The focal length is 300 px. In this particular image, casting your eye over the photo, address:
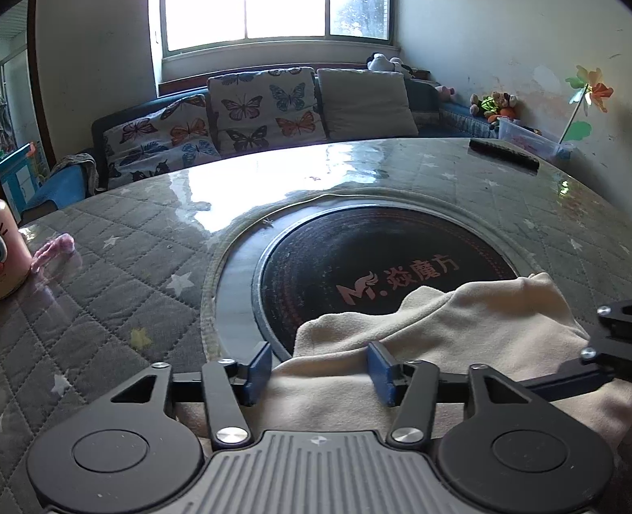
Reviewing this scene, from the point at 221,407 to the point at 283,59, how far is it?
2619 millimetres

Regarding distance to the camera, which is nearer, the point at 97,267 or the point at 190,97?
the point at 97,267

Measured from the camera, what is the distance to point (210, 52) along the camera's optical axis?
1.843 meters

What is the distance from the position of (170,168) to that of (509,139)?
5.903 ft

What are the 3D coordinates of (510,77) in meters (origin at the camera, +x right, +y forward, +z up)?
(1.255, 1.397, 1.207)

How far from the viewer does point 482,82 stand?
1.637m

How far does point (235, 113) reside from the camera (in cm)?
146.9

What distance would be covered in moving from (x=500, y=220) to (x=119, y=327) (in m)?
0.402

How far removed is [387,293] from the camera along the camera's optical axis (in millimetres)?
223

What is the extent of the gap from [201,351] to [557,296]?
0.260 metres

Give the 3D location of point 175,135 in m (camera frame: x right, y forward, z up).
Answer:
(-0.741, 1.375, 0.654)

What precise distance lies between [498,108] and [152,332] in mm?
2110

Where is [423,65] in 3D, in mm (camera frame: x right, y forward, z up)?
(921, 2118, 1696)

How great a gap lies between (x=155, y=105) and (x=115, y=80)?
367 mm

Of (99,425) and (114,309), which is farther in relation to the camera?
(114,309)

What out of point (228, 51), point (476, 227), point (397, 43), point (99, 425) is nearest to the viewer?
point (99, 425)

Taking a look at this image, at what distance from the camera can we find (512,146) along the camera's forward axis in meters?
0.603

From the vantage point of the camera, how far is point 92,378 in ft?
0.502

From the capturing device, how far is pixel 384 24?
87.85 inches

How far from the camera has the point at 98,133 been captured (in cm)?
128.2

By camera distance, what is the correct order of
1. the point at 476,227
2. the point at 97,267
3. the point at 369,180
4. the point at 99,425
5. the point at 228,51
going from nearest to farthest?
the point at 99,425, the point at 97,267, the point at 476,227, the point at 369,180, the point at 228,51

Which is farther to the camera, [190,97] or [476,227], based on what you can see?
[190,97]

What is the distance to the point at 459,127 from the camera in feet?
5.795
